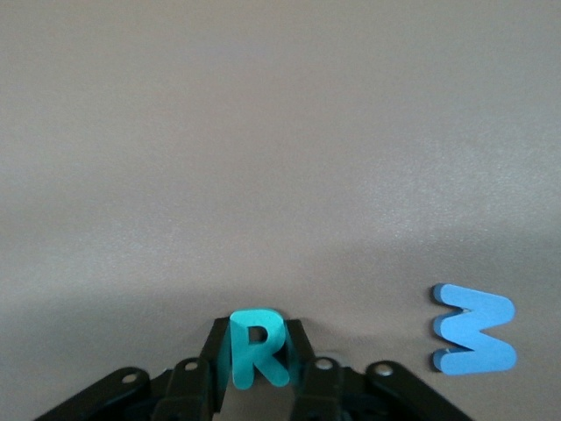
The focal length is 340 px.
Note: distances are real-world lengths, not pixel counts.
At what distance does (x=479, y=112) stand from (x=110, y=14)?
0.203 meters

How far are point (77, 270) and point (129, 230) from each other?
33 mm

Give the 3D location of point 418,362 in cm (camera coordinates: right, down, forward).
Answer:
(6.2, 6.8, 15.2)

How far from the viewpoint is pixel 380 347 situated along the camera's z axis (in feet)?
0.507

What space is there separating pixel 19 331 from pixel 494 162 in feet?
0.815

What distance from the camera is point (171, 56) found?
0.182 meters

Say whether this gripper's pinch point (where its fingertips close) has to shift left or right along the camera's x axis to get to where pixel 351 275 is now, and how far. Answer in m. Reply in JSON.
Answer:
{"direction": "right", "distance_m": 0.043}

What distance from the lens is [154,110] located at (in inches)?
7.02

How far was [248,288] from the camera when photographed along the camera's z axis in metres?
0.163

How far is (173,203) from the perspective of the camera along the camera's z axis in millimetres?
171

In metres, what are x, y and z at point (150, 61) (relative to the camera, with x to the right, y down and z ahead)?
(-0.072, -0.081, 0.182)

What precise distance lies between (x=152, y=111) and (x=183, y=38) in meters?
0.044

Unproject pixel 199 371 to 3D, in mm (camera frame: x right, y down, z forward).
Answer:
(-28, 54, 113)

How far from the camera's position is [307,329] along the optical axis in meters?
0.158

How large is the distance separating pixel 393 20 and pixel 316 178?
9.3 cm

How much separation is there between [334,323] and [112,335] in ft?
0.355

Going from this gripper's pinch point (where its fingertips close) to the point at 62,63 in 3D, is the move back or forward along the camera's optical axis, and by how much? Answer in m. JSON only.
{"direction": "forward", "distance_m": 0.023}

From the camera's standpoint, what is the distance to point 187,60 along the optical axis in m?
0.181

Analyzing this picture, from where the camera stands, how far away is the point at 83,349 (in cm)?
16.5

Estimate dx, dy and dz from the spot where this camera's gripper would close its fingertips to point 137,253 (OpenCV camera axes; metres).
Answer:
(-0.062, -0.039, 0.006)

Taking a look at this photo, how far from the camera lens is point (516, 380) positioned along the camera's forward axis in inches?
5.86

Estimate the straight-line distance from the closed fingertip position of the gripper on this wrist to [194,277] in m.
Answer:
0.043
